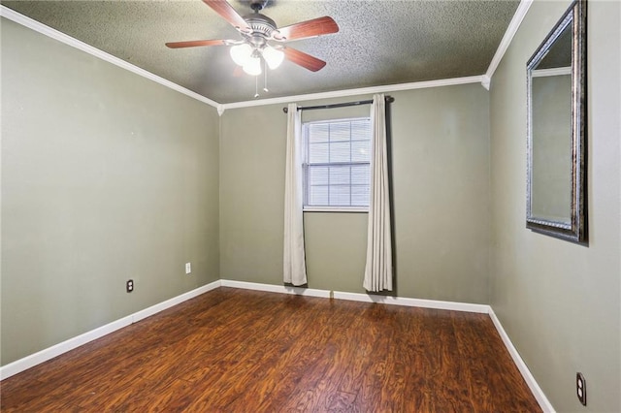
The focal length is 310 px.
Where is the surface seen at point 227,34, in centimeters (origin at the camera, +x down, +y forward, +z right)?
(-136, 246, -66)

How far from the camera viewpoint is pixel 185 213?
3738mm

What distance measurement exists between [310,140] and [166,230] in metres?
2.03

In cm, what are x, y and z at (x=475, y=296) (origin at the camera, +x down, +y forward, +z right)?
(97, 334, 178)

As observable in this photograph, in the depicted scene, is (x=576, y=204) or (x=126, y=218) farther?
(x=126, y=218)

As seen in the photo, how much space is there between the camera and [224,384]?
2053 mm

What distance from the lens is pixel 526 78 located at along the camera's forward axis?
2.01 metres

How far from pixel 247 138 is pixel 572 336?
12.4 ft

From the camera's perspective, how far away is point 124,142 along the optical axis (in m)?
2.98

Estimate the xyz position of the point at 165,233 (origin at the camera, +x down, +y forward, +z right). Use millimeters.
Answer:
(296, 3445, -1608)

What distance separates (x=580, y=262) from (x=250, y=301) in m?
3.15

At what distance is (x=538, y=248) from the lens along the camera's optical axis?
185cm

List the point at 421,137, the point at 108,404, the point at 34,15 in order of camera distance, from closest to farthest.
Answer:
the point at 108,404
the point at 34,15
the point at 421,137

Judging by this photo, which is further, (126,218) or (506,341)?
(126,218)

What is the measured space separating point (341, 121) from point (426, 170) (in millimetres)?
1179

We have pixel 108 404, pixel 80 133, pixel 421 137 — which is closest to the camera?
pixel 108 404

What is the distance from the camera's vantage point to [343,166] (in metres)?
3.86

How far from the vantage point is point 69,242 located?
2514 mm

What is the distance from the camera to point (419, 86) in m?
3.48

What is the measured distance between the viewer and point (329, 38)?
250 cm

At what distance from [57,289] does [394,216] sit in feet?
10.5

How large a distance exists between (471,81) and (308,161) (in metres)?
2.03

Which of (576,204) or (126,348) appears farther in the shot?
(126,348)
